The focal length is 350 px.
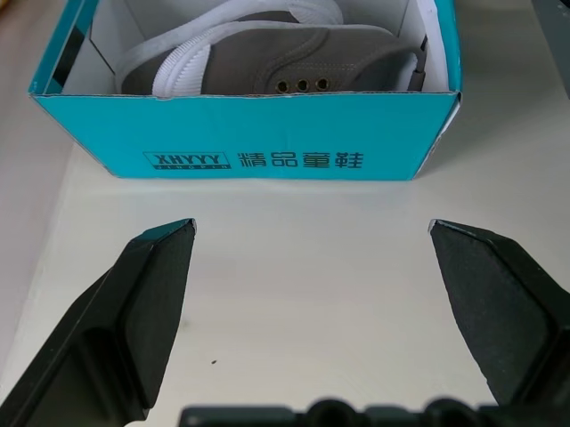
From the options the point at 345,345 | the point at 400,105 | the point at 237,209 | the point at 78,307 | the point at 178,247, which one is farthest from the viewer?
the point at 237,209

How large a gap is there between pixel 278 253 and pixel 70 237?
0.147 metres

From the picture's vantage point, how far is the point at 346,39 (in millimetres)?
211

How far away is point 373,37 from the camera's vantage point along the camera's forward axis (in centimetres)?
21.1

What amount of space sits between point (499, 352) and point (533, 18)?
335 millimetres

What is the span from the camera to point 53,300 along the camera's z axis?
22.7cm

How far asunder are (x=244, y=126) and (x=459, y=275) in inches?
5.39

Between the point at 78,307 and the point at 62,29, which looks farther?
the point at 62,29

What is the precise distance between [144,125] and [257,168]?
0.073 m

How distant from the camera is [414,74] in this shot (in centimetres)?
20.7

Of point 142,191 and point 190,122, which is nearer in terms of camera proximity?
point 190,122

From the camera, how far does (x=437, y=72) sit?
18.5 cm

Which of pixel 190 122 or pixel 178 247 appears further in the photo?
pixel 190 122

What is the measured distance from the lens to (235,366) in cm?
20.0

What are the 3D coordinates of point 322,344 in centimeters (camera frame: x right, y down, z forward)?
(2.2, 7.5, 20.1)

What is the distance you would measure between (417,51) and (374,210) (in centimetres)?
10.0

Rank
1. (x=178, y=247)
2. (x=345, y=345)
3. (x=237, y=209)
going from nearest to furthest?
(x=178, y=247), (x=345, y=345), (x=237, y=209)

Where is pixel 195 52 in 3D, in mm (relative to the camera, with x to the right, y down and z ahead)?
(-51, -93, 201)

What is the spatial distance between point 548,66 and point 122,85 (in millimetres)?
320

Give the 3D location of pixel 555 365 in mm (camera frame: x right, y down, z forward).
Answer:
(47, 26, 60)

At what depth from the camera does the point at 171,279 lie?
8.3 cm

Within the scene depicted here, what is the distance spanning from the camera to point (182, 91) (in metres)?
0.199

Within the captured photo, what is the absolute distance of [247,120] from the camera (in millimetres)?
186
